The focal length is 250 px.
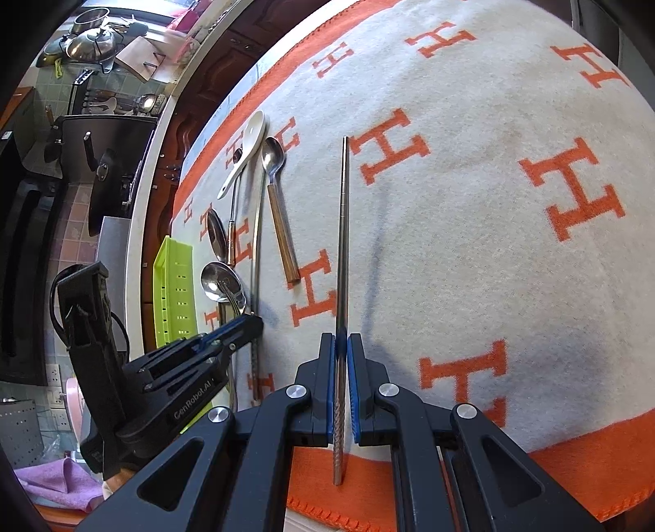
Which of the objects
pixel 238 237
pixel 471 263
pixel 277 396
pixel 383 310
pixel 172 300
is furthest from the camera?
pixel 172 300

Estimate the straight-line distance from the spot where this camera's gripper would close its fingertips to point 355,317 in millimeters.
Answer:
25

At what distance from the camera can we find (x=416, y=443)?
0.054 meters

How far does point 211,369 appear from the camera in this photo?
13.3cm

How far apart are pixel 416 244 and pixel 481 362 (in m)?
0.068

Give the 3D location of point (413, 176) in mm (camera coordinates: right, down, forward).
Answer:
(42, -59, 128)

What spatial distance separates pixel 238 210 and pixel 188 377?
0.184 m

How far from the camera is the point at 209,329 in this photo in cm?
28.1

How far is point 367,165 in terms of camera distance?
0.484 feet

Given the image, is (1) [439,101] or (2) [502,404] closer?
(2) [502,404]

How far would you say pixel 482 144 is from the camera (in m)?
0.102

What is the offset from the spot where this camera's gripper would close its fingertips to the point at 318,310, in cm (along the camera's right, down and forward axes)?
(-1.5, -1.7, 3.7)

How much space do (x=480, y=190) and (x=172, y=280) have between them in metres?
0.368

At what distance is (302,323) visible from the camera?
0.573ft

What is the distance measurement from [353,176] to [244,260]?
13.6cm

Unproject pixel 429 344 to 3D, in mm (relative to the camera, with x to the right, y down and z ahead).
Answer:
(45, 31, 117)

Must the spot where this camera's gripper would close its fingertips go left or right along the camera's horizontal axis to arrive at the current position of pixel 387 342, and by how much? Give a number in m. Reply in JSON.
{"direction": "right", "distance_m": 0.025}

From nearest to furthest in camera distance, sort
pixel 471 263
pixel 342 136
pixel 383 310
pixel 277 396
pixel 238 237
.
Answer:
pixel 277 396, pixel 471 263, pixel 383 310, pixel 342 136, pixel 238 237

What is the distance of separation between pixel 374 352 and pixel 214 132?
0.444m

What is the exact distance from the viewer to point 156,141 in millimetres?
537

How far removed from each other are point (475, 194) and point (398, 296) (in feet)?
0.220

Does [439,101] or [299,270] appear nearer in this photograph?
[439,101]

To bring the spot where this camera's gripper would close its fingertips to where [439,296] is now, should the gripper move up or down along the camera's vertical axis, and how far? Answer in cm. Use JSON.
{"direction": "up", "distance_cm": 2.9}

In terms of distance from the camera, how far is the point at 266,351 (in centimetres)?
20.1

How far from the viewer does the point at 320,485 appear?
6.08 inches

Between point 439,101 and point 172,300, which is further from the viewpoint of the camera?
point 172,300

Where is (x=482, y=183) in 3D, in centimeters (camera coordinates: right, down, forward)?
(7.1, -4.9, 10.3)
